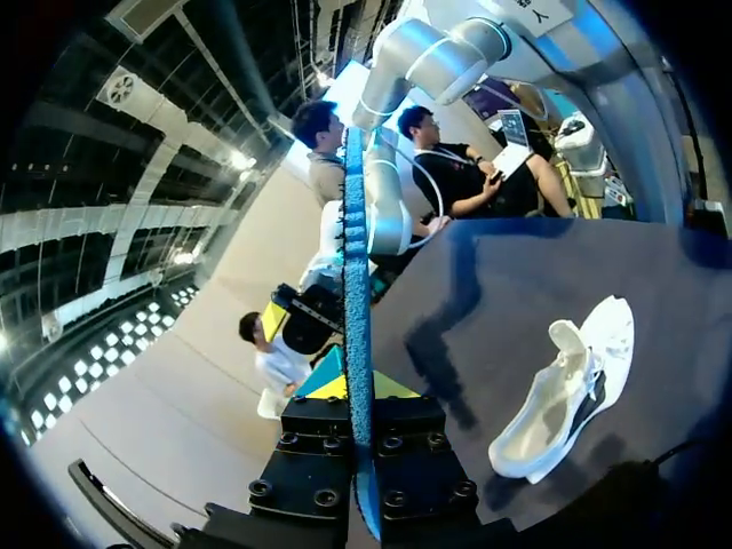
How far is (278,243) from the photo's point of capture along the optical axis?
235.4cm

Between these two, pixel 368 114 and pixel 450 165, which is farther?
pixel 450 165

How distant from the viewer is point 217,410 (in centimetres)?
160.4

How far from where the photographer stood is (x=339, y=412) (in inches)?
2.96

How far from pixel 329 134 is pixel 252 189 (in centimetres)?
525.7

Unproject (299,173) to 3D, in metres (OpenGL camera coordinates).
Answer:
(-0.610, 1.003, -2.067)

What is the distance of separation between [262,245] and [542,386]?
2534 mm

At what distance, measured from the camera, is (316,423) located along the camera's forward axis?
71 millimetres

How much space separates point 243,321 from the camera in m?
1.57

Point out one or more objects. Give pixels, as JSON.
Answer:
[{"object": "shoe", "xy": [566, 388]}, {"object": "insole", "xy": [357, 263]}]

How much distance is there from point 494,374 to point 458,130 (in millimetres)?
2455

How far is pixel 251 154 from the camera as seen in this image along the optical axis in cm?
487.9

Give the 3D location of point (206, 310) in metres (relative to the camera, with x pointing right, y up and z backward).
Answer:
(-1.714, -0.334, -2.222)

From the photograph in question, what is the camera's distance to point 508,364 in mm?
372

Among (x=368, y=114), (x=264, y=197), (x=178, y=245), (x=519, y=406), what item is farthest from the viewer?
(x=178, y=245)

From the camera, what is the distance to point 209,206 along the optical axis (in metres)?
4.87

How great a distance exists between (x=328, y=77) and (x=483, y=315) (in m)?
6.37

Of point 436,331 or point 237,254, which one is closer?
point 436,331
